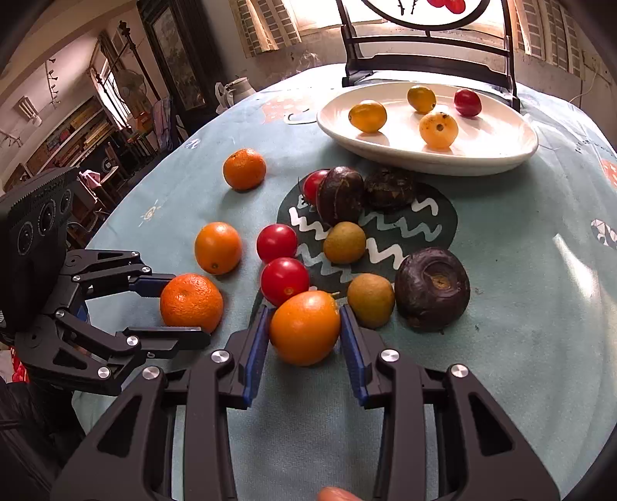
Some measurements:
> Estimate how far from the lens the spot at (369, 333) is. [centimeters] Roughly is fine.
Roughly 10 centimeters
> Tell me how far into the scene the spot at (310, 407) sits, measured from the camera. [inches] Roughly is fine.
Roughly 4 inches
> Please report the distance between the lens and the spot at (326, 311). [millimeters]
Roughly 108 millimeters
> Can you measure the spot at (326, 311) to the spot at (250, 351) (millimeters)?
Roughly 40 millimeters
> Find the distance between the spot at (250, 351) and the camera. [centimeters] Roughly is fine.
Roughly 8 centimeters
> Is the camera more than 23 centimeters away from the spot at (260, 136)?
Yes
